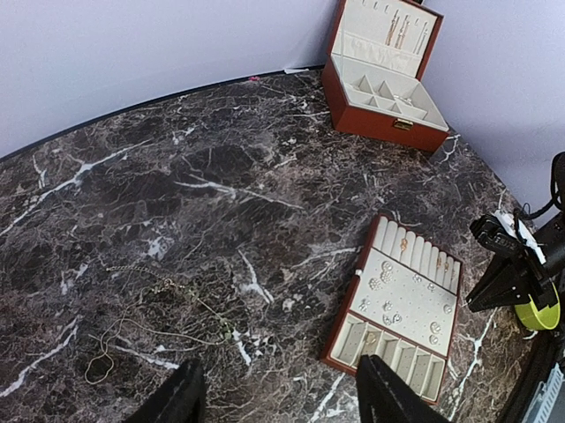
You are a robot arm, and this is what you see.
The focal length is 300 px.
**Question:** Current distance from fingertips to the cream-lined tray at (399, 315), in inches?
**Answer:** 10.7

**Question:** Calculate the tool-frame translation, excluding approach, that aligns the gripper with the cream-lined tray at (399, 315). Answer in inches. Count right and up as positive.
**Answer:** 5.5, -5.9

